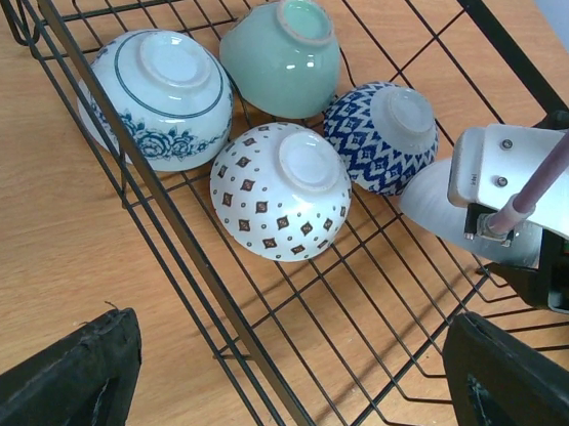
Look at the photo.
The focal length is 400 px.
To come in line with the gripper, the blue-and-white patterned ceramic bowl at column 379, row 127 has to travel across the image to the left.
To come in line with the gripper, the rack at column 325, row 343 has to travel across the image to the left.
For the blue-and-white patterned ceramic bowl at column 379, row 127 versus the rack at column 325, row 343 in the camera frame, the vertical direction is up.
